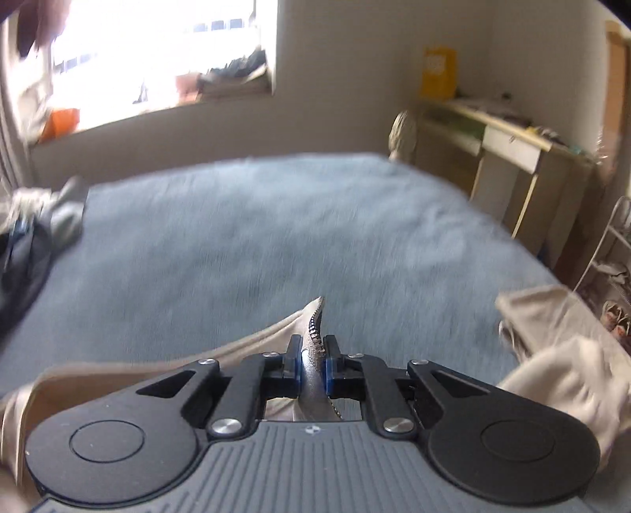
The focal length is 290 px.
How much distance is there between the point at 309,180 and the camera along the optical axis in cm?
58.3

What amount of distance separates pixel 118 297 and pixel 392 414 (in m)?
0.365

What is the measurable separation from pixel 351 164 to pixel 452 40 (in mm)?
1199

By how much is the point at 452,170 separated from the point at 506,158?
0.384 metres

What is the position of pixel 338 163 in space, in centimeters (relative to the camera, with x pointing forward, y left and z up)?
(67.2, -5.5, 26.0)

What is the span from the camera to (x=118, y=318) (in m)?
0.284

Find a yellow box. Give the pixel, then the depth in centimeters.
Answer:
(438, 71), 100.5 centimeters

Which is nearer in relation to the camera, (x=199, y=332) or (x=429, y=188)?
(x=199, y=332)

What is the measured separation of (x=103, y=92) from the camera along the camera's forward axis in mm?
1317

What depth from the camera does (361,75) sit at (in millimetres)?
1158

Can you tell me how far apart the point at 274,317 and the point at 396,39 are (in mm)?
1459

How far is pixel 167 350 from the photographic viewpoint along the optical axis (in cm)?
26.0

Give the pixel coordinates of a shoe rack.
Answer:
(607, 257)

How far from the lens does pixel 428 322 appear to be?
0.300 m

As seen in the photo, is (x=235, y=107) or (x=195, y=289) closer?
(x=195, y=289)

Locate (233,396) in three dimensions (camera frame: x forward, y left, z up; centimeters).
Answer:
(6.8, 2.1, -3.2)

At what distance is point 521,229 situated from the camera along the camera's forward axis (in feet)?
2.915

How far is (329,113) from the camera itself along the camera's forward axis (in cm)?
125.4

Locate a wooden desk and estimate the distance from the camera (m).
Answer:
(513, 146), 0.779 m

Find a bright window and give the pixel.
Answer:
(138, 51)

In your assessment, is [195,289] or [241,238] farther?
[241,238]
